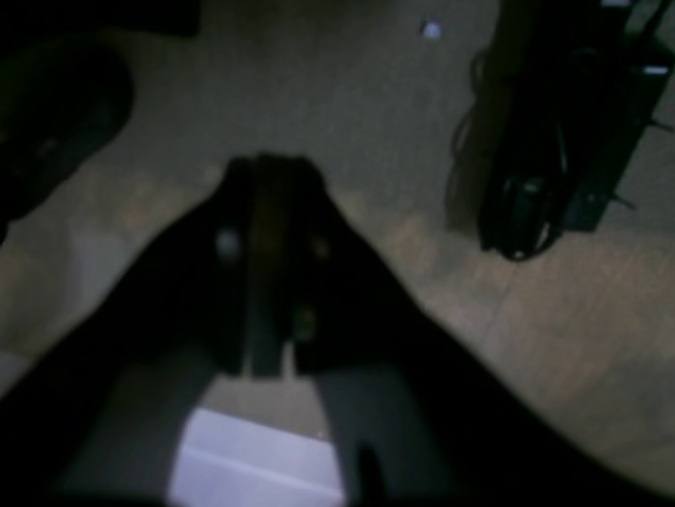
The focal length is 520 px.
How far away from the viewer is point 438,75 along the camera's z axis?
1.889 ft

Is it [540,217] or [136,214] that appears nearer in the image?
[540,217]

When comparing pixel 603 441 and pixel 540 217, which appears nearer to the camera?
pixel 540 217

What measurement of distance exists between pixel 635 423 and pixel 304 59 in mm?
689

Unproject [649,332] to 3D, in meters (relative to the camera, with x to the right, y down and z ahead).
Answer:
(0.387, 0.097, 0.730)

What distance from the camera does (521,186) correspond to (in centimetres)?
56.6

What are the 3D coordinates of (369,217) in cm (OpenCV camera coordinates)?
(3.8, -4.8, 69.7)

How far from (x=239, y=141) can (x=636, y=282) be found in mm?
516

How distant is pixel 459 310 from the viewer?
764mm

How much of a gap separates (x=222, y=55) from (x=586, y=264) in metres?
0.507

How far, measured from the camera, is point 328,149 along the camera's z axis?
647 millimetres

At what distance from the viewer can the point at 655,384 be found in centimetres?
77.7

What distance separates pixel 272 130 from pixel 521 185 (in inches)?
11.41

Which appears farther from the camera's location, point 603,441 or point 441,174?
point 603,441

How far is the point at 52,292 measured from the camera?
0.909 metres

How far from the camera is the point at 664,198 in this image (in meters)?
0.621

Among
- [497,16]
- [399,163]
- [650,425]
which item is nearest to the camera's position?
[497,16]

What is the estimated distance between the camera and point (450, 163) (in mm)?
635

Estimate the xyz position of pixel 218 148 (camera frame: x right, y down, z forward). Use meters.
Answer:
(-0.159, -0.138, 0.672)

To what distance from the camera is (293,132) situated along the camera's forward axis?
0.641 meters

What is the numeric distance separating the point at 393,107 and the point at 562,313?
35.9cm

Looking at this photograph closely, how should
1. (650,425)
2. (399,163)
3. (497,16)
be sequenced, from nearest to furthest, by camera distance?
(497,16) → (399,163) → (650,425)

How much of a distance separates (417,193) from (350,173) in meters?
0.086
